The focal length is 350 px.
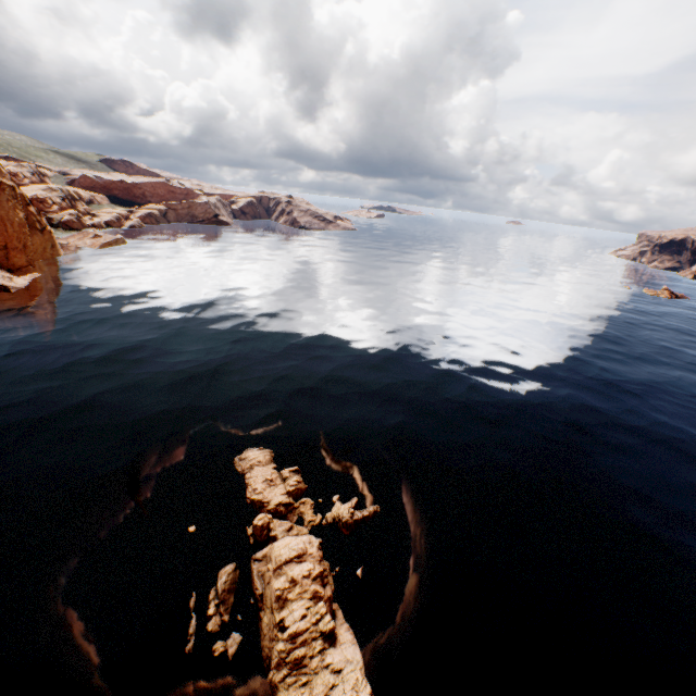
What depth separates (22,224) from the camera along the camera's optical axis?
178ft

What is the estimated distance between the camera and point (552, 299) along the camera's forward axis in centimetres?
7225

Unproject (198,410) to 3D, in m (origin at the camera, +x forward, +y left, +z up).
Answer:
(27.62, 11.87, -4.96)

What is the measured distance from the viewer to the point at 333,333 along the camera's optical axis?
4447cm

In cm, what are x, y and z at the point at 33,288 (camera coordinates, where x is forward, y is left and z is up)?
(4825, 4365, 822)

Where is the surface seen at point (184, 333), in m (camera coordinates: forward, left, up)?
(40.16, 18.89, 1.69)

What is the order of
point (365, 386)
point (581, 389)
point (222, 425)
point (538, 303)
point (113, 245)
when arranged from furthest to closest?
point (113, 245) → point (538, 303) → point (581, 389) → point (365, 386) → point (222, 425)

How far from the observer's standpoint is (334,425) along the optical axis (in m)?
27.5

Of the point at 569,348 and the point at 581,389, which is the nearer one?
the point at 581,389

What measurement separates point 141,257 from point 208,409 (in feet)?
187

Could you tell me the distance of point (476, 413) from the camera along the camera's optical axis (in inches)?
1224

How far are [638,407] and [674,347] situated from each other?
27.3 meters

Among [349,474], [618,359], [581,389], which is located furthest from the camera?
[618,359]

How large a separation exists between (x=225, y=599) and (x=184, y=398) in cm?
1728

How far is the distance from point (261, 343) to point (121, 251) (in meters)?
53.3

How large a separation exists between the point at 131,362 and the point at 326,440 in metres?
21.2

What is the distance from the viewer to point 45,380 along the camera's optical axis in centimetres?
2927

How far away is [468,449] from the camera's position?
2656 cm

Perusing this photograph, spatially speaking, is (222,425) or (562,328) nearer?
(222,425)

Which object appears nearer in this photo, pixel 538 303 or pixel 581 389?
pixel 581 389

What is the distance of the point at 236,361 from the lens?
35.3 m

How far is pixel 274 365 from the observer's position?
35.3 m

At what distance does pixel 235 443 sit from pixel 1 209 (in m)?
57.6
